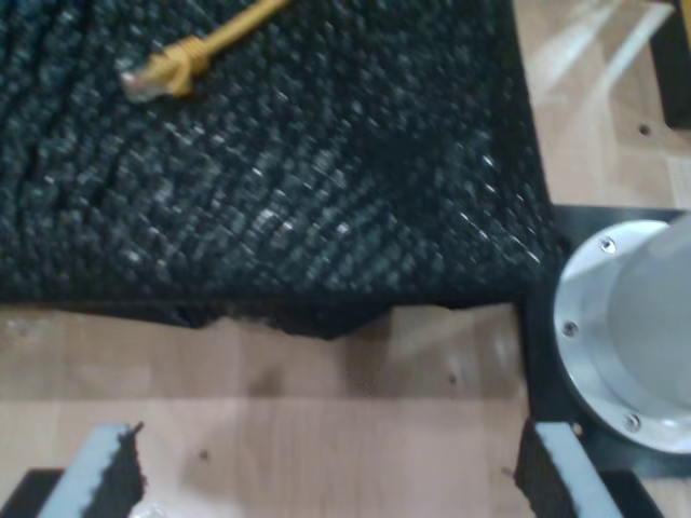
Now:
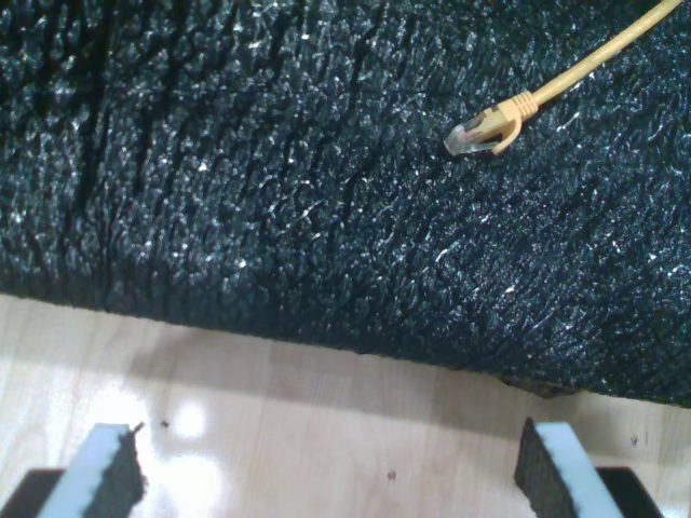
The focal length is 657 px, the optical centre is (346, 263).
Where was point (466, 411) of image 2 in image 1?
[275, 379]
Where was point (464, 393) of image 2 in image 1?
[270, 361]
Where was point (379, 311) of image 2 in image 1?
[79, 256]
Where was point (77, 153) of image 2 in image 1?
out of view
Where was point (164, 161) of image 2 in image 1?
out of view
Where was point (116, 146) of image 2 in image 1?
out of view
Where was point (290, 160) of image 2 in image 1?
out of view
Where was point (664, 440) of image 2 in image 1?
[485, 374]
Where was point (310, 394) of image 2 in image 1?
[109, 389]
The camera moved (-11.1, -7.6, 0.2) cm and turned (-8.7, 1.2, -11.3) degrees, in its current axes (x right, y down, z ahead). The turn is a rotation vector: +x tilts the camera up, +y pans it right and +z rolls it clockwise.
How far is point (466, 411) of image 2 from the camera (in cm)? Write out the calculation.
In image 1: (275, 379)
Lens distortion: small
Without the rotation = (275, 379) rotated by (8.7, -1.2, 11.3) degrees = (251, 262)
Shift in x = 251 − 466 = -215 px
Pixels from centre = 251 − 346 = -95 px
Depth = (focal length × move right − pixels from centre × move ahead) ÷ shift = (657 × (-11.1) − (-95) × 0.2) ÷ (-215) = (-7292.7 − (-19)) ÷ (-215) = -7273.7 ÷ (-215) = 33.8 cm
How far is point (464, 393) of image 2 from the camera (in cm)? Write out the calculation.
In image 1: (270, 361)
Lens distortion: small
Without the rotation = (270, 361) rotated by (8.7, -1.2, 11.3) degrees = (249, 243)
Shift in x = 249 − 464 = -215 px
Pixels from centre = 249 − 346 = -97 px
Depth = (focal length × move right − pixels from centre × move ahead) ÷ shift = (657 × (-11.1) − (-97) × 0.2) ÷ (-215) = (-7292.7 − (-19.4)) ÷ (-215) = -7273.3 ÷ (-215) = 33.8 cm
